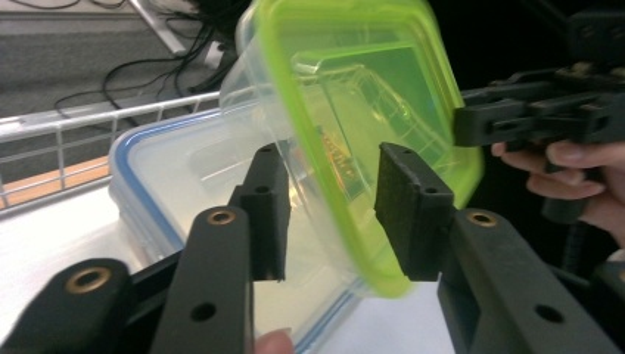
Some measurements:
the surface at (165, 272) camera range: 6.8 centimeters.
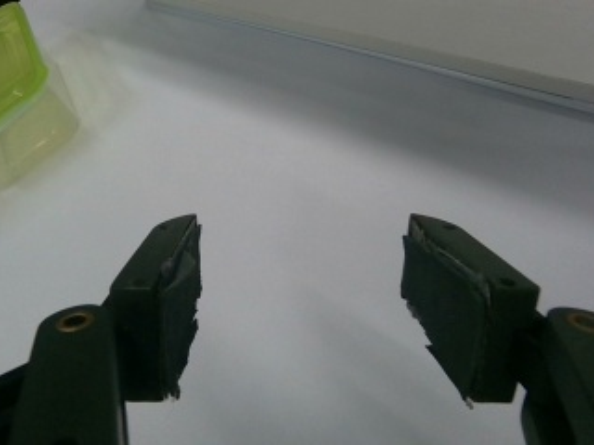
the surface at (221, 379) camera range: 17.7 centimeters.
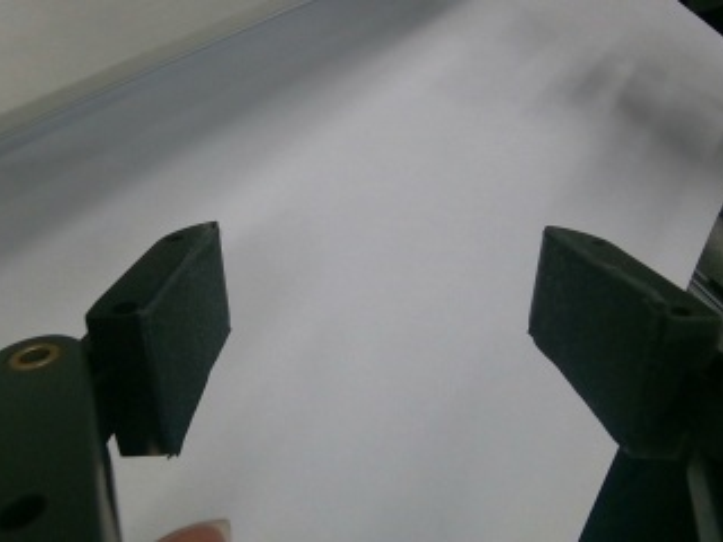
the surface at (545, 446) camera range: 21.5 centimeters.
